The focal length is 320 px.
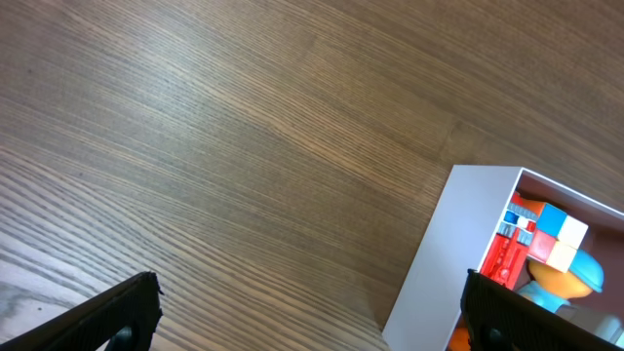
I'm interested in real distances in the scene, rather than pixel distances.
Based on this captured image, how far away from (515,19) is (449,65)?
0.088 meters

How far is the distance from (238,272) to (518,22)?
1.249ft

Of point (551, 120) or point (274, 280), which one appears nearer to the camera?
point (274, 280)

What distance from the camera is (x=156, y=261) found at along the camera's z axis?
292 mm

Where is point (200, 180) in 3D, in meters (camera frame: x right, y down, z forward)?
(-0.104, 0.004, 0.294)

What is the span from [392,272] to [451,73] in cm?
21.0

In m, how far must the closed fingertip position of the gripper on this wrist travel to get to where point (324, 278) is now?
0.227

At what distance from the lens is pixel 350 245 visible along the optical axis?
31.3cm

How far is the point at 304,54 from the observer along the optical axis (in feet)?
0.986

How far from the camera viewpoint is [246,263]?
0.302 meters

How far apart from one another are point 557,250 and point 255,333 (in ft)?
0.956

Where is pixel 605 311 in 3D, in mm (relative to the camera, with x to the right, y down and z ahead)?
(289, 133, 309)

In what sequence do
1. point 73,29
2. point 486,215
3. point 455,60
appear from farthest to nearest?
point 455,60
point 73,29
point 486,215

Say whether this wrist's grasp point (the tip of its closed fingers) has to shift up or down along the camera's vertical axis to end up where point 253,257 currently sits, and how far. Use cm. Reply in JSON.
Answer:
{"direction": "down", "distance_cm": 4.4}

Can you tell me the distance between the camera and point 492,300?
8.0cm

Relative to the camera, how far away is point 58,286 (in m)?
0.283

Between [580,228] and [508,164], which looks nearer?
[580,228]

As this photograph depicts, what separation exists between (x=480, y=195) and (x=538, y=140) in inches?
5.13

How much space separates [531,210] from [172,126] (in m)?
0.332

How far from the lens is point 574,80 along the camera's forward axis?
1.102ft

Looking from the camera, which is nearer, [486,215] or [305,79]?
[486,215]

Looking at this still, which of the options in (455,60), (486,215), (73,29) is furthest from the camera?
(455,60)

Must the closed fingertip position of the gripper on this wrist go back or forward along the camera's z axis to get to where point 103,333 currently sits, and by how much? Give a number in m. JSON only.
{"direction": "back", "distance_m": 0.024}

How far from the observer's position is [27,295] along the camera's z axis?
0.280m

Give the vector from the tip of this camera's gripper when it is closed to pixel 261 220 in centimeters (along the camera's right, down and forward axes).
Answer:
(-4.7, 0.9, 20.7)

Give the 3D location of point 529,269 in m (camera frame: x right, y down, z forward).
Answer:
(0.226, 0.097, 0.326)

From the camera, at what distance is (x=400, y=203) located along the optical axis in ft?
1.042
